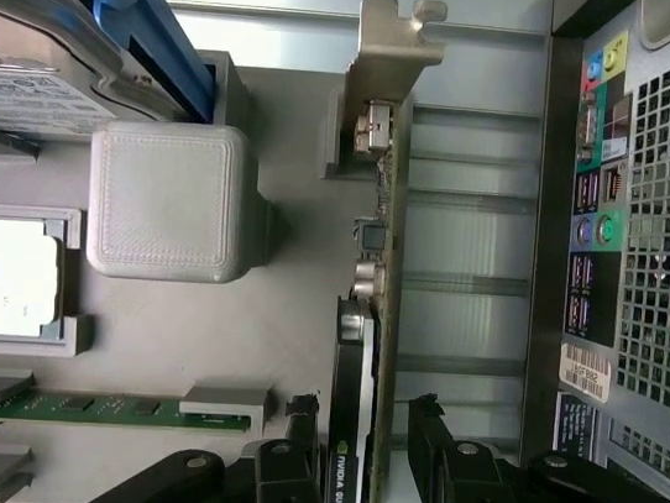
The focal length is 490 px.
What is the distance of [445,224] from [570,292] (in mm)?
64

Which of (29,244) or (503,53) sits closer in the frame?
(29,244)

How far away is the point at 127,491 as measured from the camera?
87 mm

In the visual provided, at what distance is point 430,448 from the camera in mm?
116

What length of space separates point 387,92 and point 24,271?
0.175 m

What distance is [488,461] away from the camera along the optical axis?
0.329ft

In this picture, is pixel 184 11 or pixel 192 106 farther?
pixel 184 11

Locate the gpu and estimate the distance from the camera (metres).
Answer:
[388, 273], 0.152 metres

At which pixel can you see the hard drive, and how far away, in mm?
(19,74), 127 mm

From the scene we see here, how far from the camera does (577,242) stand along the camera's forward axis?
0.213 metres

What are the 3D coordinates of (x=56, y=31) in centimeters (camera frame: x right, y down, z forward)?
(-5.8, -4.6, 10.2)

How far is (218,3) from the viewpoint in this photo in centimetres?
23.1

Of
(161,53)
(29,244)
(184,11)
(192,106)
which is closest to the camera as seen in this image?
(161,53)

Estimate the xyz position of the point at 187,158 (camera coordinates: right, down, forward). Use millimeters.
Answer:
(-26, -16, 87)

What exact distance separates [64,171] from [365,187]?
0.139m

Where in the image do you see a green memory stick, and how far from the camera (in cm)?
(94, 403), 21.6 cm

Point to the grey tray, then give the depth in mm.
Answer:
(292, 210), 228 mm

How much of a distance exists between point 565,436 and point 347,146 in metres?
0.165

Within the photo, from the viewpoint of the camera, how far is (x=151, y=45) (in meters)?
0.125

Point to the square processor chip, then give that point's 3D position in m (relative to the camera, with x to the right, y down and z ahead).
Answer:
[6, 282], at (-0.142, 0.013, 0.210)

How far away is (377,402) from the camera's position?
0.519ft

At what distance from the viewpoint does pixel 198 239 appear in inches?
3.43
